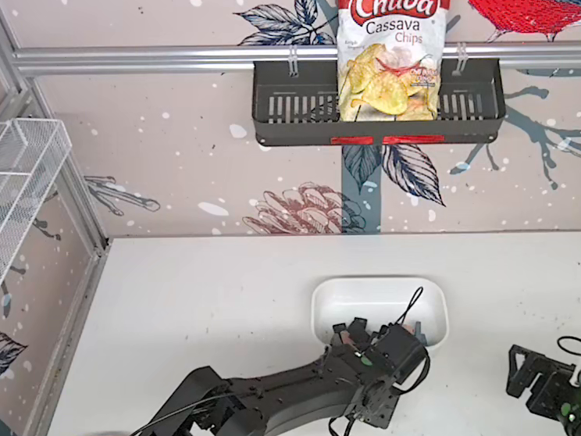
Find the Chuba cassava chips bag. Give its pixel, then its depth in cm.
(390, 9), 86.5 cm
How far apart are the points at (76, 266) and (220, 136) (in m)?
0.440
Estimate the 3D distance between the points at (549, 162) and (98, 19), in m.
0.881
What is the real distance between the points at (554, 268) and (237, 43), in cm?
76.2
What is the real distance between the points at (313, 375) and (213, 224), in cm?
71.8
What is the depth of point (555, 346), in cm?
61.4
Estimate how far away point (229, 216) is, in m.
1.254
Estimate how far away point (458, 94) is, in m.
0.957
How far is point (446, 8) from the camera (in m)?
0.875
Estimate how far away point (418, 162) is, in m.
1.171
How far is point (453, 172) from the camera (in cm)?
118.2
